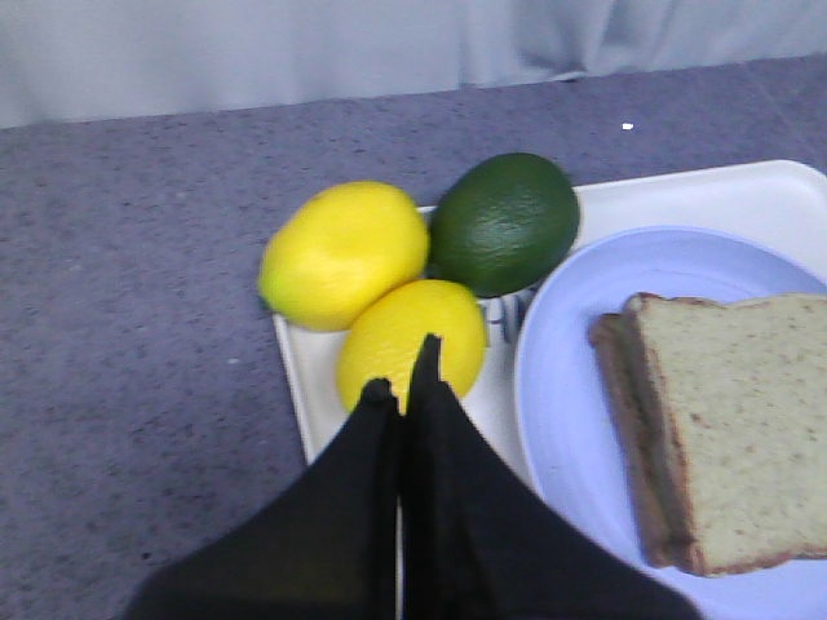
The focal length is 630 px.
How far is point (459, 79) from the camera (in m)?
0.425
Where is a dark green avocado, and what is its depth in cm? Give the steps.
Pixel: (504, 224)
Edge pixels: (441, 198), (569, 251)
Size in pixels = sqrt((569 - 441)^2 + (251 - 198)^2) = 139 px
Physical size: about 7.0 cm
Depth = focal length * physical size / size in pixels = 630 * 7.0 / 139 = 31.7 cm
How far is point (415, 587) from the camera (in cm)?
9.0
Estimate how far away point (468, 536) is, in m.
0.069
